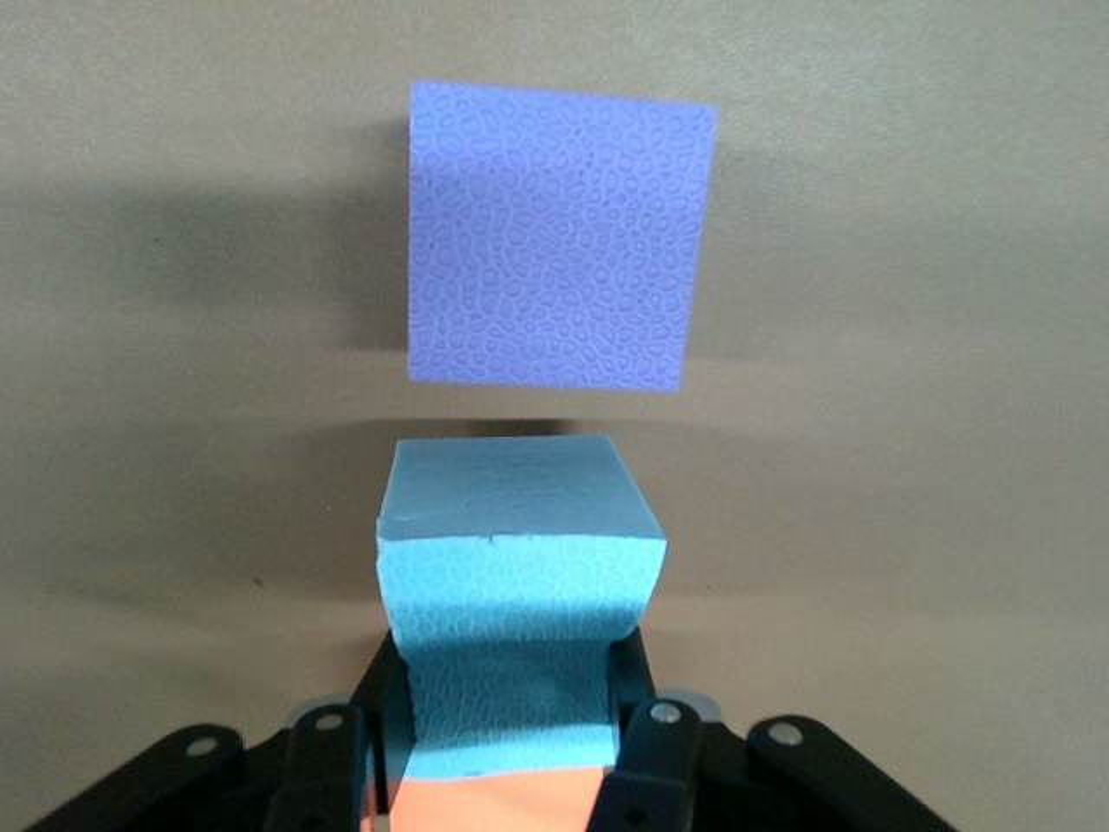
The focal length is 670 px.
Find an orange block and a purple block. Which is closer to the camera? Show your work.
Orange block: pixel (492, 803), depth ≈ 19.7 cm
Purple block: pixel (557, 234), depth ≈ 13.1 cm
Comparison: 13.1 < 19.7
Answer: purple block
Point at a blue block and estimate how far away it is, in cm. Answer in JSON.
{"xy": [512, 597], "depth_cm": 13.8}
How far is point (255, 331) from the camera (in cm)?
19.6
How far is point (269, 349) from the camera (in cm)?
19.8
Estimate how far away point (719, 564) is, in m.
0.235
